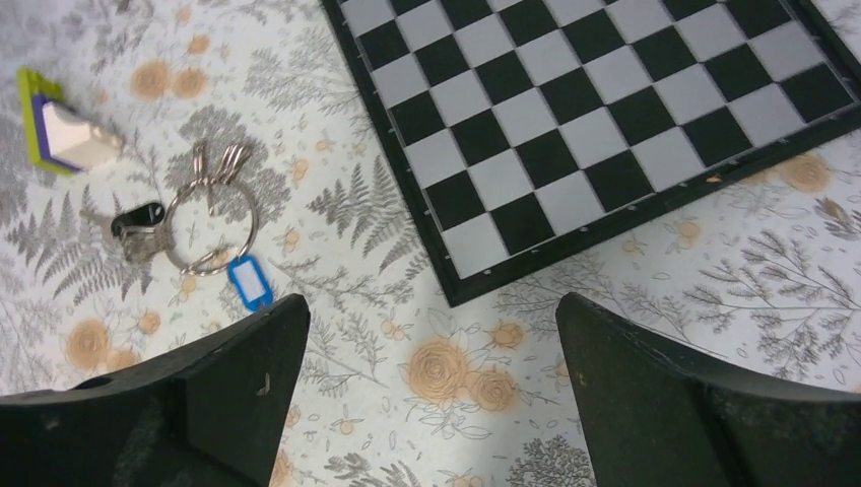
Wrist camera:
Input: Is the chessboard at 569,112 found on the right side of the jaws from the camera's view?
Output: yes
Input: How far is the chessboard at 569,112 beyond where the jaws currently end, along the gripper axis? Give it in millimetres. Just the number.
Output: 194
